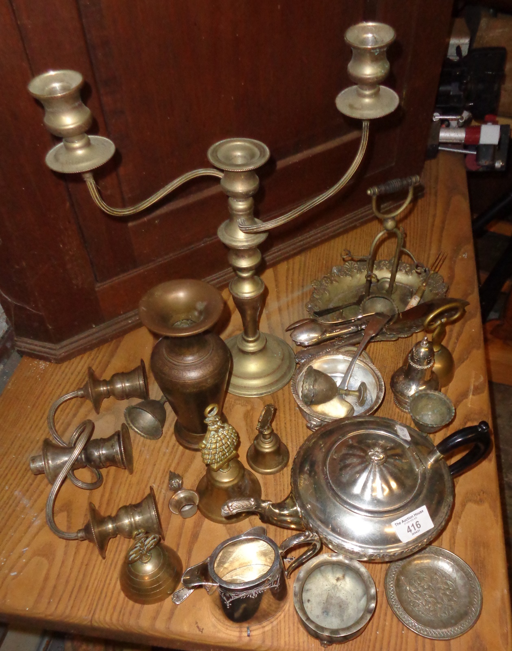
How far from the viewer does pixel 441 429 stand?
92cm

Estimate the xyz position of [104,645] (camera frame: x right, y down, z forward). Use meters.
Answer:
(-0.33, 0.70, 1.27)

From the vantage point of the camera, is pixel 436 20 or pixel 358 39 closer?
pixel 358 39

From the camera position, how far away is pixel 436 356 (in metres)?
0.96

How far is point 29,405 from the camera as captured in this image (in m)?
1.00

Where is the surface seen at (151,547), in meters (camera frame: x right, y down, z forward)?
(-0.13, 0.29, 0.74)

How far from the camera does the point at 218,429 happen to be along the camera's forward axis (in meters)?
0.74

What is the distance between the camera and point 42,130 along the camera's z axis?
0.79m

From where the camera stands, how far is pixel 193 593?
0.77m

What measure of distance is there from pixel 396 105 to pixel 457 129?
78cm

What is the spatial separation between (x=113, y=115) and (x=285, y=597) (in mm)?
716

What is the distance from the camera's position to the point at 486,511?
835mm

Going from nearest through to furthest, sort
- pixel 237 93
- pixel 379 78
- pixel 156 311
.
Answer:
pixel 379 78
pixel 156 311
pixel 237 93

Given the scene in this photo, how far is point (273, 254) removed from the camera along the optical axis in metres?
1.19

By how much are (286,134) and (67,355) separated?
57 centimetres

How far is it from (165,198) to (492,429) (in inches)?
26.0

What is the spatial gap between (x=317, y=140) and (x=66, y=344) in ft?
2.00

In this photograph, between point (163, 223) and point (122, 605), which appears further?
point (163, 223)

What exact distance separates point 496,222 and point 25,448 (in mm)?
1514

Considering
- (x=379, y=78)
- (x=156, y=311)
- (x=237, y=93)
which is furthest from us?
(x=237, y=93)

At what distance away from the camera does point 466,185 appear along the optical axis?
4.52 ft

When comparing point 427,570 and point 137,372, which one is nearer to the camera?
point 427,570

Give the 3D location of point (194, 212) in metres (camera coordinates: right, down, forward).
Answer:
(-0.11, -0.20, 1.04)
